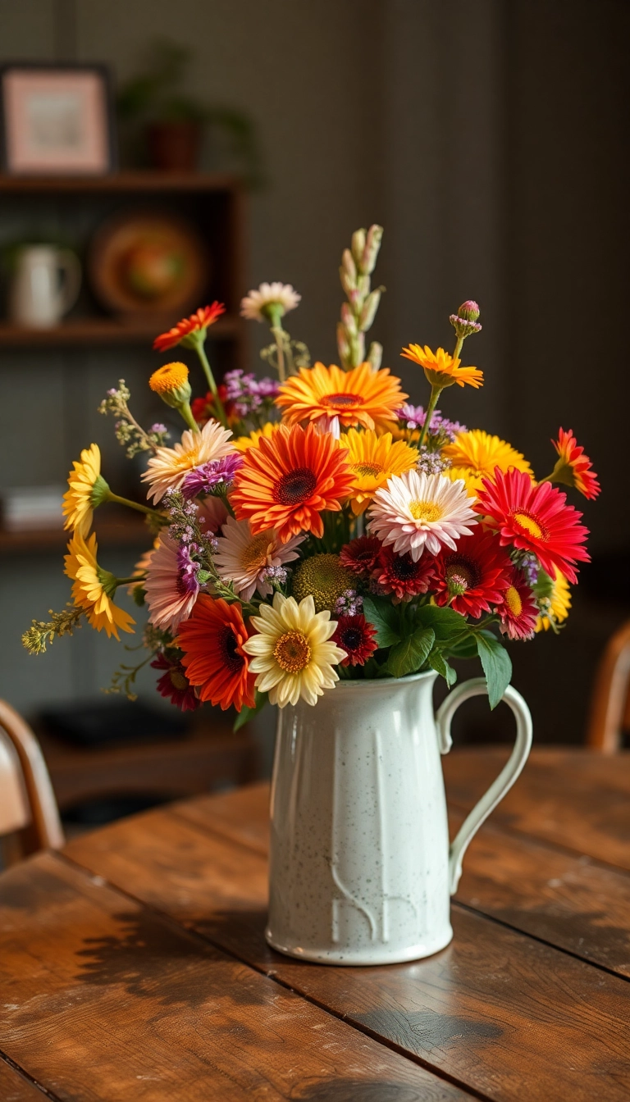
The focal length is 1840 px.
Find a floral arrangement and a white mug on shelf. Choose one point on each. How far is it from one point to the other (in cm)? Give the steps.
Floral arrangement: at (323, 521), depth: about 132.3 cm
White mug on shelf: at (43, 285), depth: about 326.4 cm
Gap in the image plane: about 66.2 cm
Depth gap = 326.4 - 132.3 = 194.1 cm
Total distance = sqrt(gap in the image plane^2 + depth gap^2) = sqrt(66.2^2 + 194.1^2) = 205.1 cm
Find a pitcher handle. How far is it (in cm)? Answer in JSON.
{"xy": [499, 779], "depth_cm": 140.0}
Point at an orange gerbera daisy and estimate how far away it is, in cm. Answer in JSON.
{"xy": [341, 397], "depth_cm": 131.8}
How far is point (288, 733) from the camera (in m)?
1.366
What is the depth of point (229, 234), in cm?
339.1
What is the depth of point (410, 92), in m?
3.712
